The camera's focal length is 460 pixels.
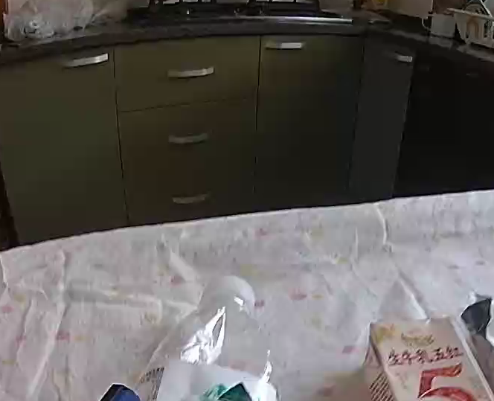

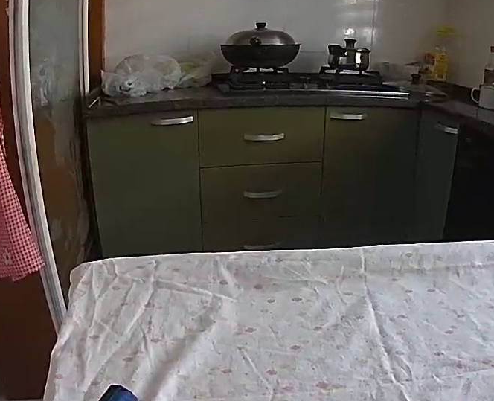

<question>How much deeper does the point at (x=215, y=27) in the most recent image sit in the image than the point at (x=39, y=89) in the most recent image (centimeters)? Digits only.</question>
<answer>90</answer>
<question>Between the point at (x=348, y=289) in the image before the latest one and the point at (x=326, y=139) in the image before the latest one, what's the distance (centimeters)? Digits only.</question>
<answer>141</answer>
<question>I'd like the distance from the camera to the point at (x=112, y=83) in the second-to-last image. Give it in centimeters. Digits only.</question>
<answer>134</answer>
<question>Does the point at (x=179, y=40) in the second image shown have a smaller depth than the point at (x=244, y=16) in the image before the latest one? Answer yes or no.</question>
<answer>no</answer>
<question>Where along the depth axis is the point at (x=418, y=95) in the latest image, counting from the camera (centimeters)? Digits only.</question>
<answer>179</answer>
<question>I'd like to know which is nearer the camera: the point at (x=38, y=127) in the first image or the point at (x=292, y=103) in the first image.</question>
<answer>point at (x=38, y=127) in the first image</answer>
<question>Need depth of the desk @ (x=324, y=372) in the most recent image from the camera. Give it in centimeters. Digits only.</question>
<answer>39</answer>
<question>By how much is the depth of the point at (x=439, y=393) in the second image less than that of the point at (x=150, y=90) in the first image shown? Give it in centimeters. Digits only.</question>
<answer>104</answer>
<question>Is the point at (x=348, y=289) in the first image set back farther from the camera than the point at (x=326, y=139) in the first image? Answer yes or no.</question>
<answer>no</answer>
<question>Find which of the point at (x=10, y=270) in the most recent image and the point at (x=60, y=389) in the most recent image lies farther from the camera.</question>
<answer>point at (x=10, y=270) in the most recent image</answer>
